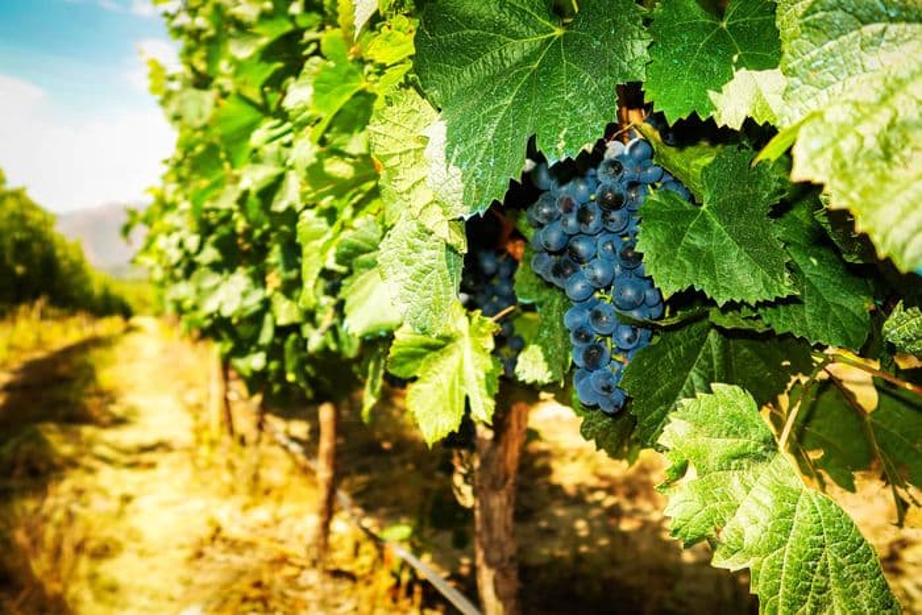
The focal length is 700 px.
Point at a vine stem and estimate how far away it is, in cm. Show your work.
Position in the image: (876, 373)
Edge pixels: (827, 354), (921, 391)
Size in pixels = sqrt((921 - 827)^2 + (391 - 354)^2) = 101 px
True size ≈ 5.9 cm
Depth = focal length * true size / size in pixels = 700 * 5.9 / 101 = 40.9 cm
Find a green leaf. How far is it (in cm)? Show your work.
Position in the image: (704, 368)
Edge pixels: (623, 387), (809, 347)
Size in pixels = sqrt((809 - 623)^2 + (387 - 347)^2) = 190 px
True size ≈ 12.6 cm
Depth = focal length * true size / size in pixels = 700 * 12.6 / 190 = 46.4 cm
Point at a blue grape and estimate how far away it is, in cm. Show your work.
Position in the image: (601, 265)
Edge pixels: (598, 407), (606, 144)
Size in pixels = sqrt((606 - 598)^2 + (407 - 144)^2) = 263 px
True size ≈ 17.7 cm
Depth = focal length * true size / size in pixels = 700 * 17.7 / 263 = 47.1 cm
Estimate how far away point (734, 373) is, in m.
0.47
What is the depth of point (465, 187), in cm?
38.7
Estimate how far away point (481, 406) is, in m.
0.52
